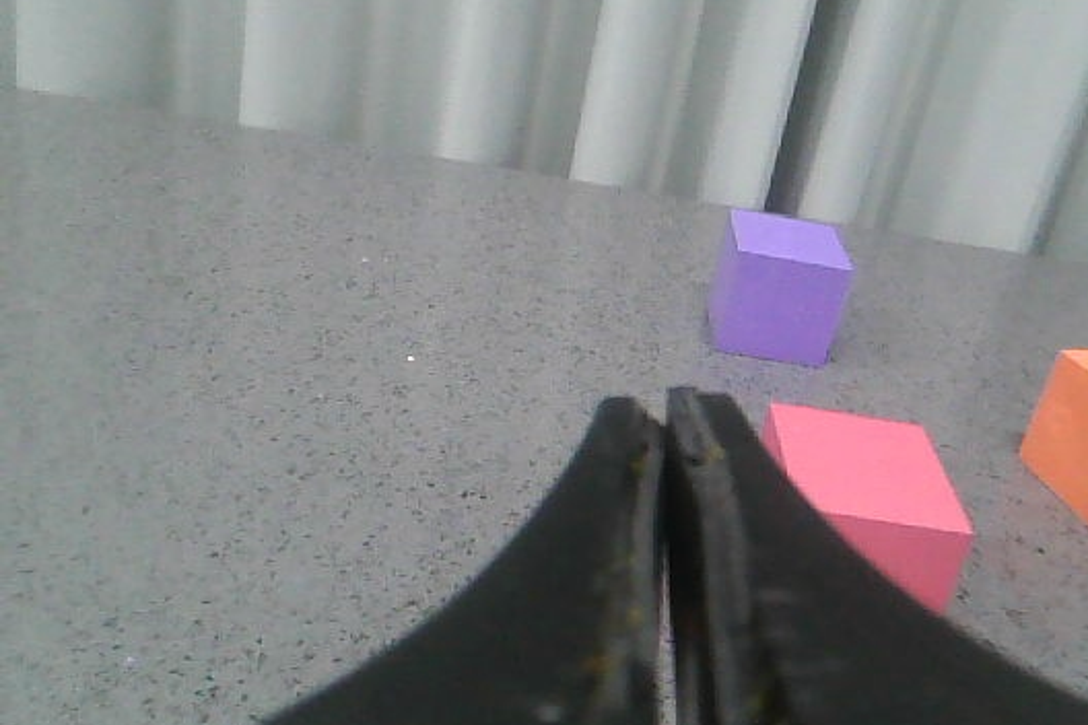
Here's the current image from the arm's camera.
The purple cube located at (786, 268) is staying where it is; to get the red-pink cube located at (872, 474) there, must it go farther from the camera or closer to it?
Farther.
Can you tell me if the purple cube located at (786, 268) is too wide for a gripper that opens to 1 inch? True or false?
True.
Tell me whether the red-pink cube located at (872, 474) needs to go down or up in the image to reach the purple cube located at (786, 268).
Up.
